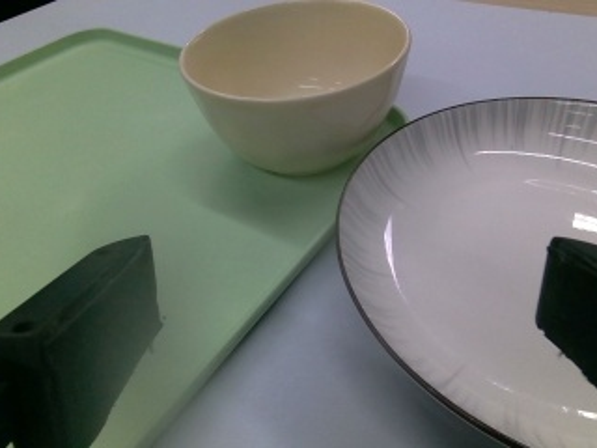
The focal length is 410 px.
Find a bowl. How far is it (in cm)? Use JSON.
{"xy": [297, 79], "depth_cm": 27.5}
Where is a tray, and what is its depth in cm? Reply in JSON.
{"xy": [27, 168], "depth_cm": 27.1}
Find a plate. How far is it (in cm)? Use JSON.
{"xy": [521, 243], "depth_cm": 18.6}
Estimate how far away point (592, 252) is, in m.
0.08
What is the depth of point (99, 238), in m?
0.22
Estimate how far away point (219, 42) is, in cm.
24.1
